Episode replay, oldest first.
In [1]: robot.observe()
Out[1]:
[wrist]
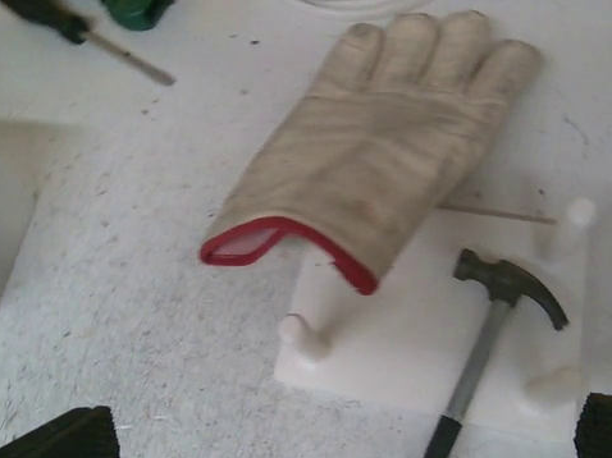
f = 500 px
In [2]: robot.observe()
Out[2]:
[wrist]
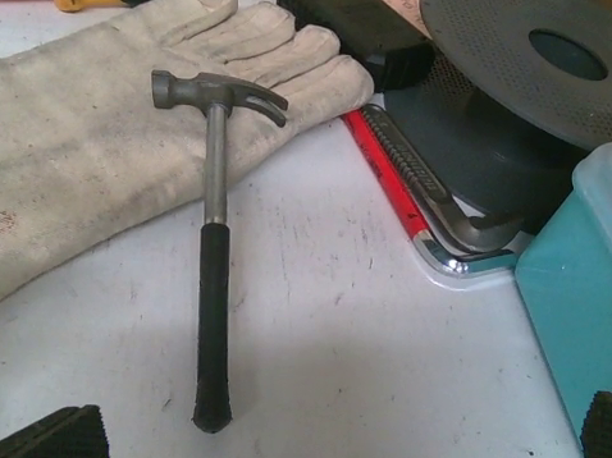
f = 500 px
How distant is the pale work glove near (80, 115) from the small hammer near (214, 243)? 9.7 centimeters
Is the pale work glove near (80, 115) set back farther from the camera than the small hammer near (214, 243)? yes
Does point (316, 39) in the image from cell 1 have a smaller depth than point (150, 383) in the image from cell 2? no
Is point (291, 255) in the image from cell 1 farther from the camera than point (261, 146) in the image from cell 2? yes
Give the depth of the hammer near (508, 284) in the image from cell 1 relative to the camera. 25.7 centimeters
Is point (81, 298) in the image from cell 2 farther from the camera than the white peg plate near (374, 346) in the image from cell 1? no
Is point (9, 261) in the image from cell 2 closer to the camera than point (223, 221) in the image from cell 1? yes
